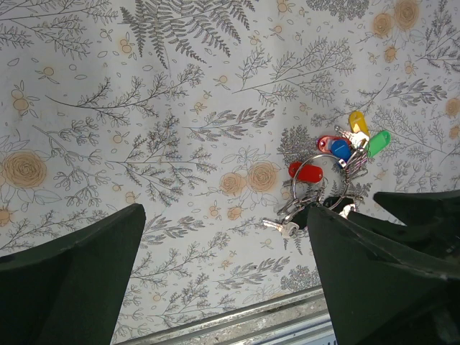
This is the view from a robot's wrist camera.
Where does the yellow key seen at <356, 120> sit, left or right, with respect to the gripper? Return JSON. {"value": "right"}
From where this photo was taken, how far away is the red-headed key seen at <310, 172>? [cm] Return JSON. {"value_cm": 36.7}
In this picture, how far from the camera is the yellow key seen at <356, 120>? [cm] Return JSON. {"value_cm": 37.3}
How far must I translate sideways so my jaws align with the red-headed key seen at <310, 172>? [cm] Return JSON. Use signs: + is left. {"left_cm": -10.8}
